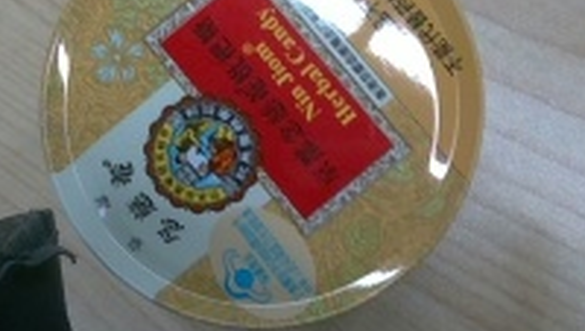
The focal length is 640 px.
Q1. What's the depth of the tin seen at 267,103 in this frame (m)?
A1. 0.100 metres

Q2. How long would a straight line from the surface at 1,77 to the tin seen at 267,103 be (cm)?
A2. 6.2 centimetres

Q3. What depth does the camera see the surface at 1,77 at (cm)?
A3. 12.8 centimetres

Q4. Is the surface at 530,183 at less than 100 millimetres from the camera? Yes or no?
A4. No

